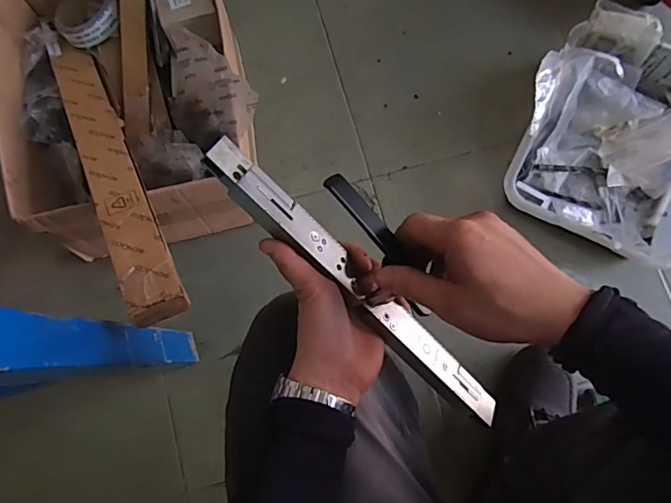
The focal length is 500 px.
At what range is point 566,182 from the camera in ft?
2.721

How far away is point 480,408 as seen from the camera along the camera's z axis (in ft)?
1.563

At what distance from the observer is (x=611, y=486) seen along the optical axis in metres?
0.415

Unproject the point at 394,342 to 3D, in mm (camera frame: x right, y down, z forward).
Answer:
(51, 81, 442)

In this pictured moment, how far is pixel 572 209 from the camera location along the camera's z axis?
32.06 inches

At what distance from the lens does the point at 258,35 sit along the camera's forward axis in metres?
0.902

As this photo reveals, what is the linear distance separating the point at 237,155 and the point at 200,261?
0.425 meters

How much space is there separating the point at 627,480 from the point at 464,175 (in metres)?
0.531

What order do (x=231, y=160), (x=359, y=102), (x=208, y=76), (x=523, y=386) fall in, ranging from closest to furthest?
(x=231, y=160) < (x=208, y=76) < (x=523, y=386) < (x=359, y=102)

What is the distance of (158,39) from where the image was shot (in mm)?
730

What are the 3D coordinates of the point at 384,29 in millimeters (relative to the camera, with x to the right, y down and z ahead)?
(89, -409, 917)

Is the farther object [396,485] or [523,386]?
[523,386]

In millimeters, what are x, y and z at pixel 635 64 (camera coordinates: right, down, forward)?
(479, -300, 816)

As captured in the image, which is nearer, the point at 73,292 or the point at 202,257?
the point at 202,257

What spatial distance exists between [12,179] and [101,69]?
21.6cm

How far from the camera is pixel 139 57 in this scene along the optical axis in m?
0.728

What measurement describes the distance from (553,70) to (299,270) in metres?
0.612

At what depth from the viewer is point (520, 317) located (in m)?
0.322

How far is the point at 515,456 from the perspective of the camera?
2.034ft

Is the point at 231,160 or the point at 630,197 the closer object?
the point at 231,160

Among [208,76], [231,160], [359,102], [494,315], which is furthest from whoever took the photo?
[359,102]

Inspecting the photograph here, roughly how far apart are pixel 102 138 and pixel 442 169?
53.0 centimetres

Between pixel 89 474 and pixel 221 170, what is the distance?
740 mm
